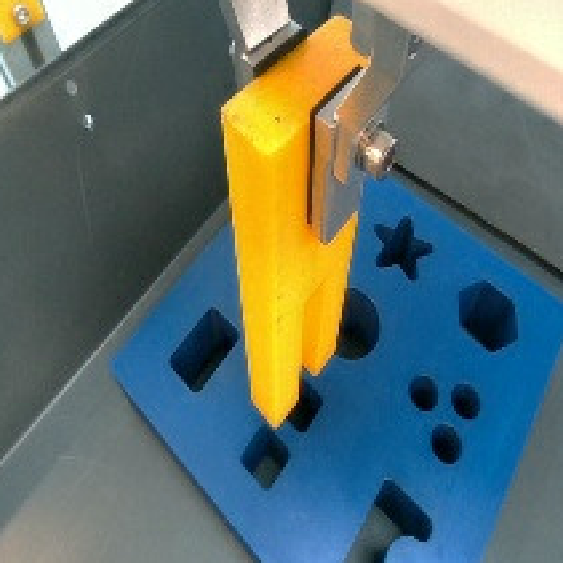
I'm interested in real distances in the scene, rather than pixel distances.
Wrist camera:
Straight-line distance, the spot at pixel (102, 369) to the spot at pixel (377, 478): 9 inches.
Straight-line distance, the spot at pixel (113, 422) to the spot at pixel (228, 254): 5 inches.
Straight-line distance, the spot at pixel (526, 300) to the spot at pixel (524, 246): 4 inches.
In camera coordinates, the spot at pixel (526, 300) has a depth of 12 inches.
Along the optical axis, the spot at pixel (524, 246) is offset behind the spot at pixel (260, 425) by 5 inches.
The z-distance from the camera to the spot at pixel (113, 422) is 12 inches.
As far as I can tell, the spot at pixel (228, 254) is 12 inches from the camera.
